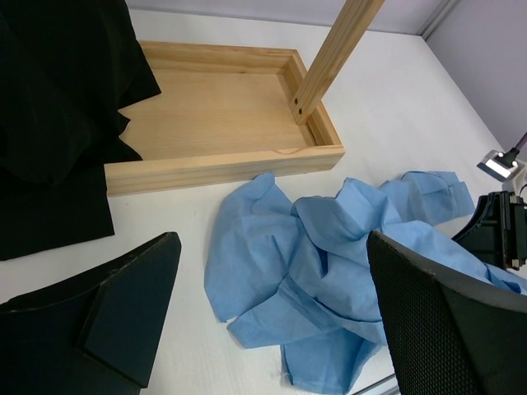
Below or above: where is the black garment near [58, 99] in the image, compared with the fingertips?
above
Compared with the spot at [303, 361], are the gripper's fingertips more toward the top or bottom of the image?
top
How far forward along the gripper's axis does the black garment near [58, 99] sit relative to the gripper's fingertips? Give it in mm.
130
